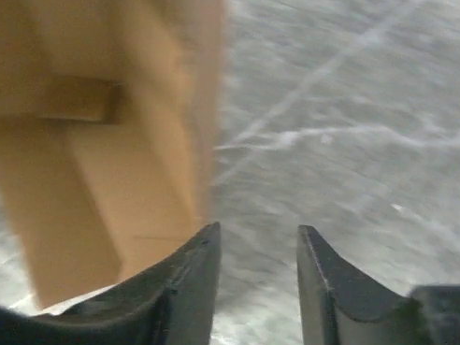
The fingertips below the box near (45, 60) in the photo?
Yes.
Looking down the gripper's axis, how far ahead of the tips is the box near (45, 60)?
It's 20.8 cm.
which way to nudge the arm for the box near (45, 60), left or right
From what I can see, left.
